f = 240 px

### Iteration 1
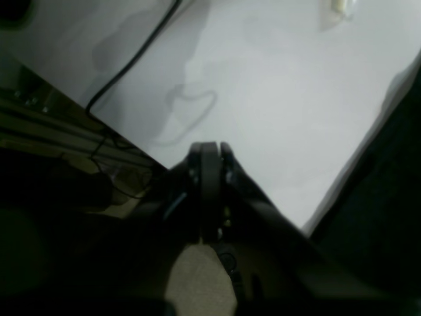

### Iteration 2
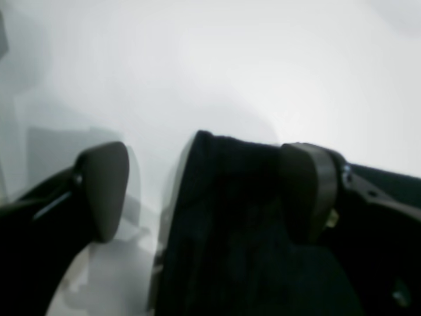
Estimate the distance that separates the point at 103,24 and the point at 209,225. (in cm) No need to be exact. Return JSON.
{"estimate_cm": 11}

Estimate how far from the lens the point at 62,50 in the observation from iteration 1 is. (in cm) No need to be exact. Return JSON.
{"estimate_cm": 32}

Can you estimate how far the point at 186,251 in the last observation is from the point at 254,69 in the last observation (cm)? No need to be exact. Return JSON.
{"estimate_cm": 10}

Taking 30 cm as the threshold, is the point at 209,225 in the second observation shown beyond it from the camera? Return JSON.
{"estimate": false}

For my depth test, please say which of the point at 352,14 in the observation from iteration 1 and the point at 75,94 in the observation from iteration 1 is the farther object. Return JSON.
{"estimate": "point at 75,94 in the observation from iteration 1"}

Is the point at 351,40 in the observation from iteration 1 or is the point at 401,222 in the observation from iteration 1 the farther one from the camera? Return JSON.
{"estimate": "point at 351,40 in the observation from iteration 1"}

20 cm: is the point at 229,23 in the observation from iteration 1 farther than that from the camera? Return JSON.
{"estimate": true}

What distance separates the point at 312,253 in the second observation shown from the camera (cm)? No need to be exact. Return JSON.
{"estimate_cm": 12}

